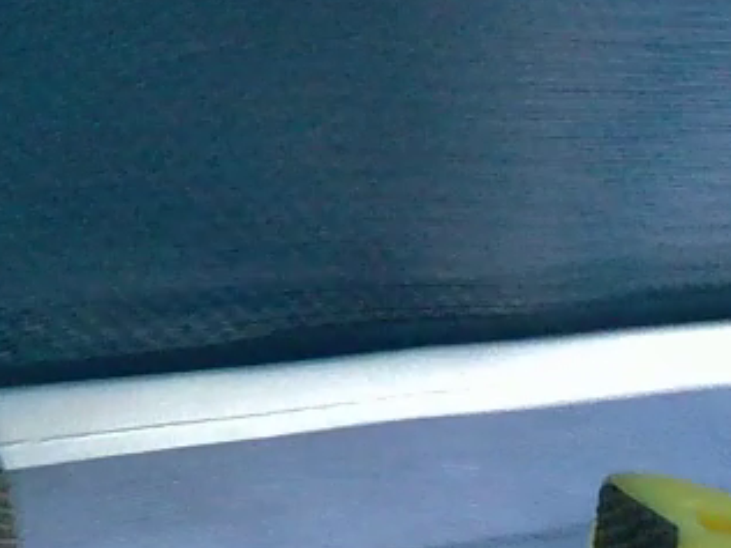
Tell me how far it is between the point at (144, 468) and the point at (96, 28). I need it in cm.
Just about 5.1 cm.

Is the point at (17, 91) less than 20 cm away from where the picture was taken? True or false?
true

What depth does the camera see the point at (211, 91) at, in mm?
Roughly 92 mm from the viewpoint.

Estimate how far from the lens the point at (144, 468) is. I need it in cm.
I'd say 10.5 cm.

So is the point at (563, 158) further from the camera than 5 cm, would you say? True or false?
true

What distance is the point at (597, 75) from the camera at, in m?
I'd say 0.107 m.

